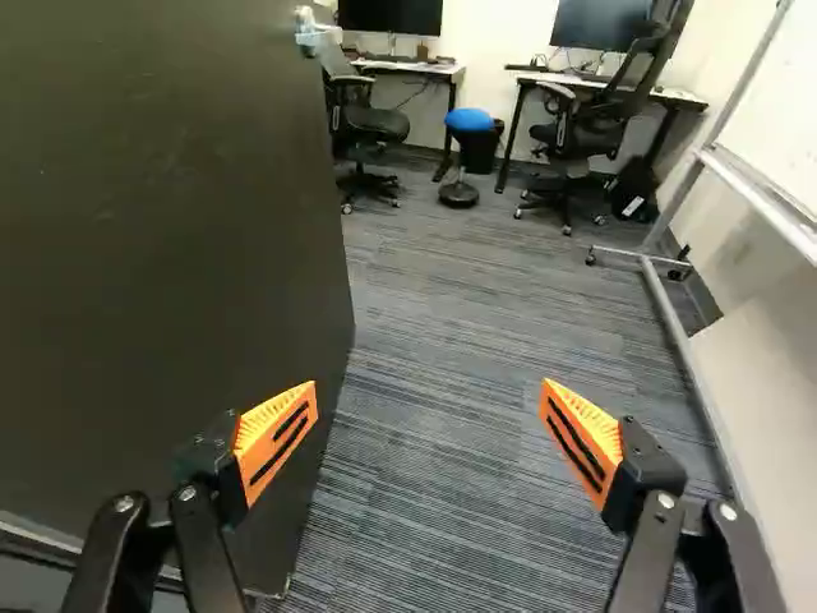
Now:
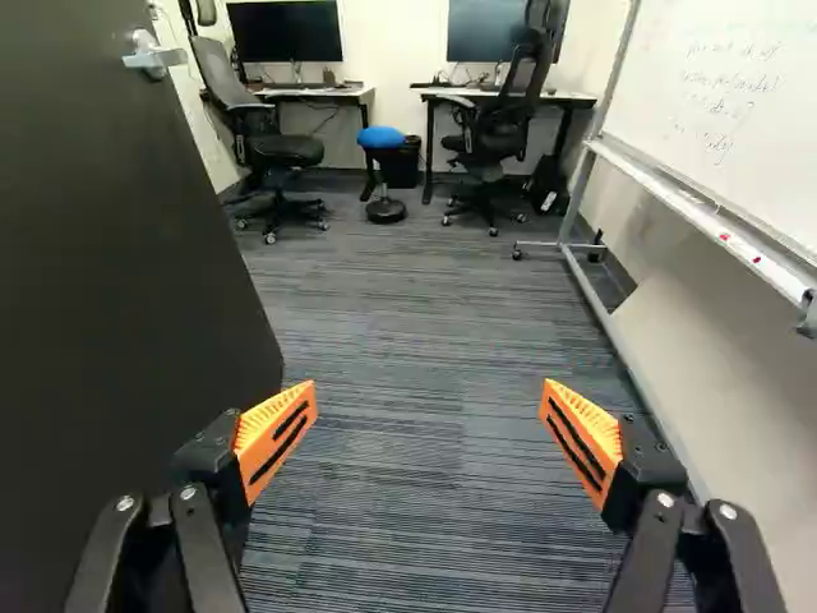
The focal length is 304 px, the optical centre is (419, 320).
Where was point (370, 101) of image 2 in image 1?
[460, 80]
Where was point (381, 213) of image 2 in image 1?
[452, 197]
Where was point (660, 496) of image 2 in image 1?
on the gripper
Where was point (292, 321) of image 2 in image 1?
[363, 292]
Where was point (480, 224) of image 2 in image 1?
[554, 221]
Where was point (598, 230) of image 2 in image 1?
[684, 246]
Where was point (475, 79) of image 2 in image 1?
[575, 66]
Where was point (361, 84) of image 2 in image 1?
[453, 61]
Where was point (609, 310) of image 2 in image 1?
[688, 335]
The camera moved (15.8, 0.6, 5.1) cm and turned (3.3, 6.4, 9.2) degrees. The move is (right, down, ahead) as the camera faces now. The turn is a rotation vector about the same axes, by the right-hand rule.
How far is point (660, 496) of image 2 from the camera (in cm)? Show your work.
In image 1: it moves with the camera, so can't triangulate
Estimated depth ≈ 10.4 cm
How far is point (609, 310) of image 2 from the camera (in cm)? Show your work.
In image 1: (688, 335)
Lens distortion: small
With the camera's turn undone = (688, 335) rotated by (-3.3, -6.4, -9.2) degrees = (633, 313)
Disparity in x = 633 - 609 = 24 px
Pixels from centre = 633 - 419 = 214 px
Depth = (focal length × move right - pixels from centre × move ahead) / disparity = (304 × 15.8 - 214 × 5.1) / 24 = (4803.2 - 1091.4) / 24 = 3711.8 / 24 = 154.7 cm
